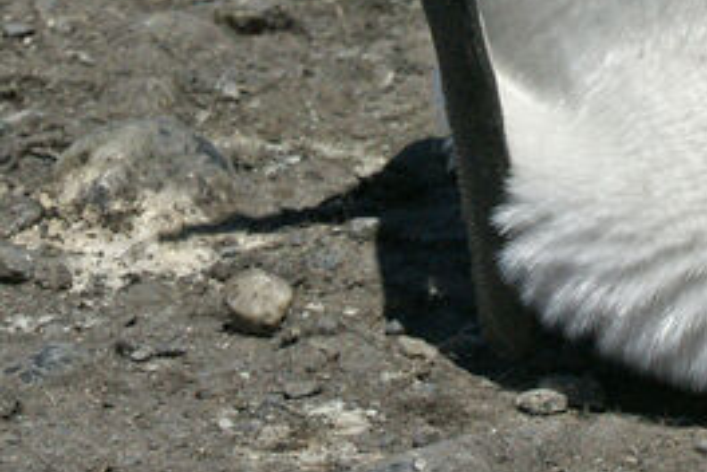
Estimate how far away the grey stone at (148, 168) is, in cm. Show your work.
Edge pixels: (41, 199), (227, 162)
True size ≈ 16.5 cm
Size in the image = √((227 - 41)² + (199 - 162)²) = 190 px
Focal length ≈ 6630 px
Depth = focal length · true size / size in the image = 6630 · 16.5 / 190 = 575.8 cm
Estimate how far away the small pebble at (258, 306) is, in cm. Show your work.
Edge pixels: (221, 301), (293, 301)
True size ≈ 5.8 cm
Size in the image = 293 - 221 = 72 px
Depth = focal length · true size / size in the image = 6630 · 5.8 / 72 = 534.1 cm
